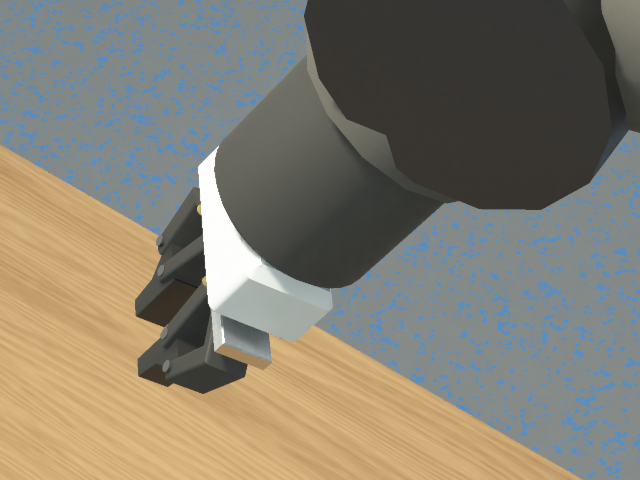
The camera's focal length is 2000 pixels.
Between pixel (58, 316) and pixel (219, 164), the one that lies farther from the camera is pixel (58, 316).
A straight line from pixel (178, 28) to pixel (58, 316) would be 1.5 meters long.
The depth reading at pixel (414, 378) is 2.2 meters.
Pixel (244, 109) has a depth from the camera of 2.5 meters.
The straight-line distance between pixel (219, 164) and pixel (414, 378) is 1.5 meters.
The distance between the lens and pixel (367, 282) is 2.3 meters.
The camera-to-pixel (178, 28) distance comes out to 2.7 meters.
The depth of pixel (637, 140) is 2.5 meters.
